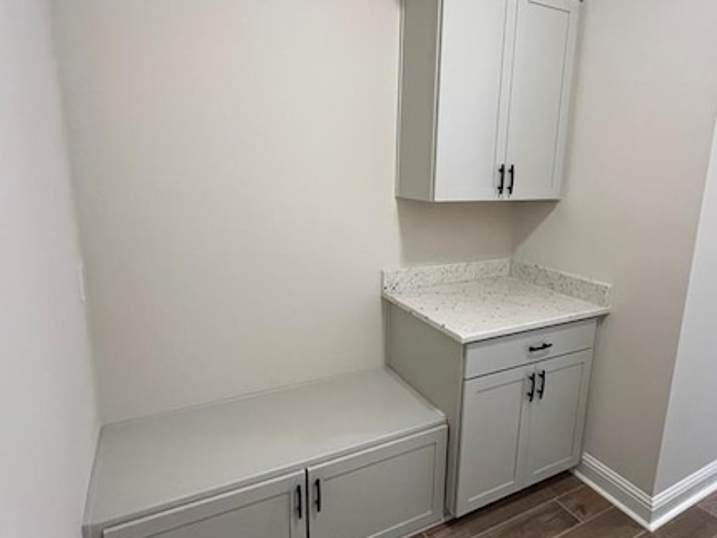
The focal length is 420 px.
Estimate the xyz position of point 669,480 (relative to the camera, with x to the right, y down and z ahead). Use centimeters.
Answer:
(136, 92, 179)

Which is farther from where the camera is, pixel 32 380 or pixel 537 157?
pixel 537 157

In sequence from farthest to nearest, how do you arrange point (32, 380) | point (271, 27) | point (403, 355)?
point (403, 355), point (271, 27), point (32, 380)

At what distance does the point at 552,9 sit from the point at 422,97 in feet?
2.35

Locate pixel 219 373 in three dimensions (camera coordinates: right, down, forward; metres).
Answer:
(-0.59, 0.45, 1.89)

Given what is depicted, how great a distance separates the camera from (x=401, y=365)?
2089 millimetres

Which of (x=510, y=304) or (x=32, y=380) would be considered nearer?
(x=32, y=380)

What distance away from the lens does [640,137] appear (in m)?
1.66

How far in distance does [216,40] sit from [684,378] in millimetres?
2302

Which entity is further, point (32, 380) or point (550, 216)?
point (550, 216)

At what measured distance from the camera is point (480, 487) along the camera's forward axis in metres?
1.81

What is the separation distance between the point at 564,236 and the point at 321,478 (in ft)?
5.14

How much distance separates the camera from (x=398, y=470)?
5.53 ft

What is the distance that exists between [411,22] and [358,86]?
0.36m

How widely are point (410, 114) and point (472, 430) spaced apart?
1.38 metres

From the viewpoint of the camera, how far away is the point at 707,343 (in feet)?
5.56

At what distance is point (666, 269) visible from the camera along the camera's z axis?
1.61 m

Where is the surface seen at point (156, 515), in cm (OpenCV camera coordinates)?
(-60, 74, 135)

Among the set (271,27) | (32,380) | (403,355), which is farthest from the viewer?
(403,355)

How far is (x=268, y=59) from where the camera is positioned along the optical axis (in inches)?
66.3

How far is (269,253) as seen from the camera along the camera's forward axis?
6.11 ft

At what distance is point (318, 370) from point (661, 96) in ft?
6.19

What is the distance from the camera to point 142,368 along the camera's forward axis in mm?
1760
